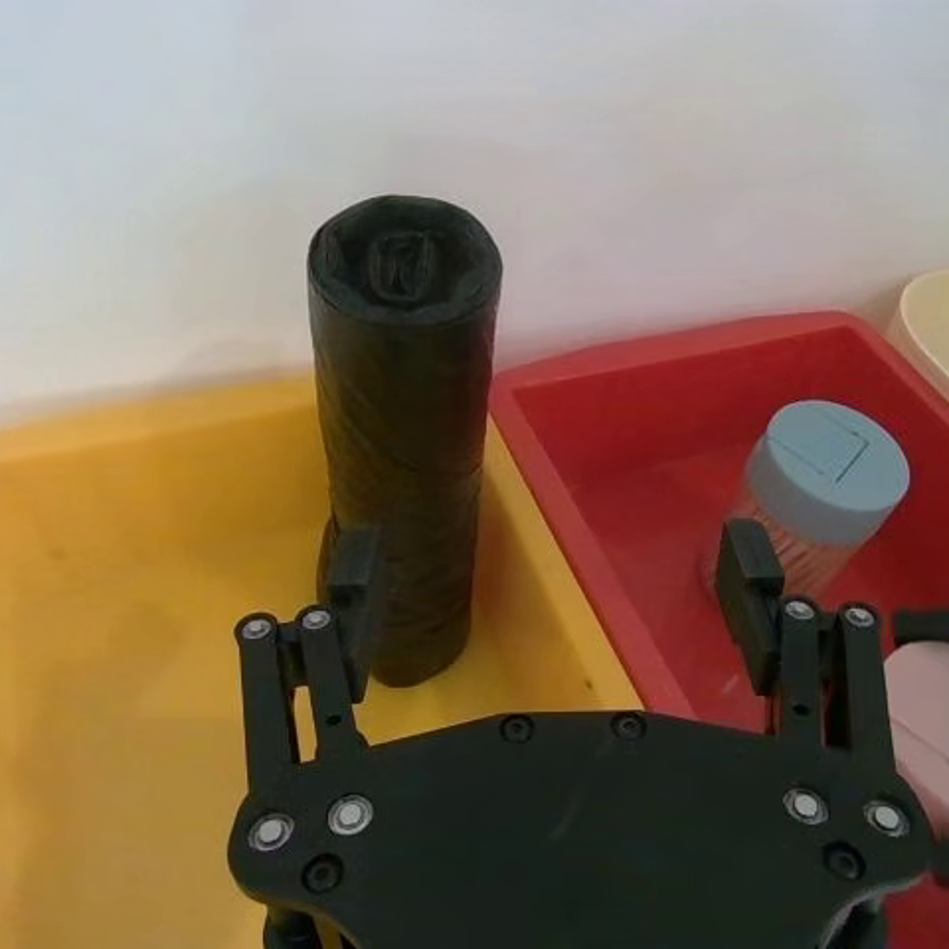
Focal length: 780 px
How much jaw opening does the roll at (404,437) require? roughly 0.041 meters
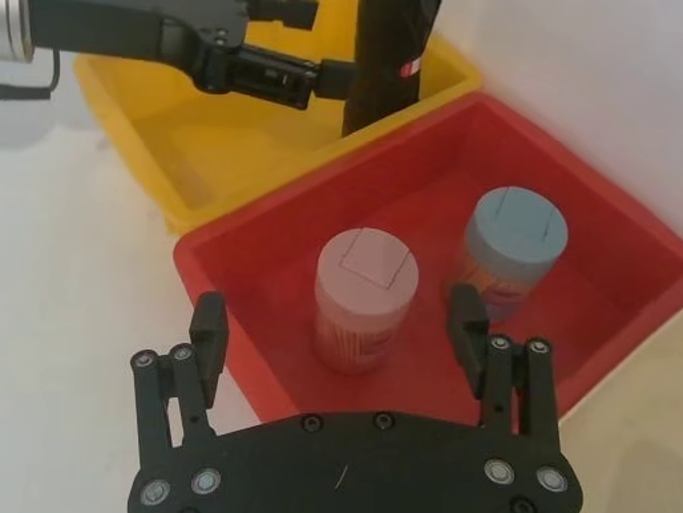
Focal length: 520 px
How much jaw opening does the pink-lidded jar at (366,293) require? roughly 0.045 meters
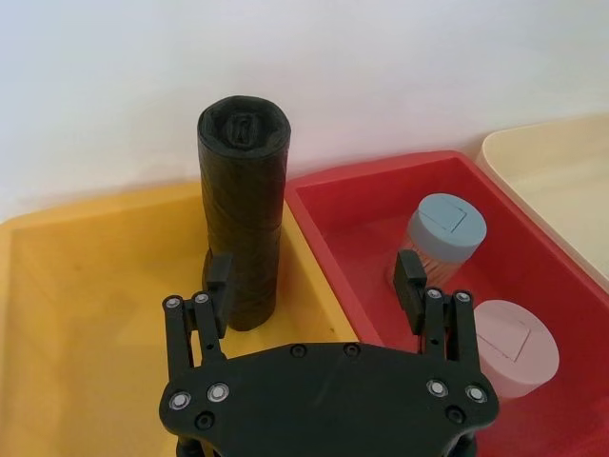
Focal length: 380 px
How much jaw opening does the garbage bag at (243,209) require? roughly 0.042 meters
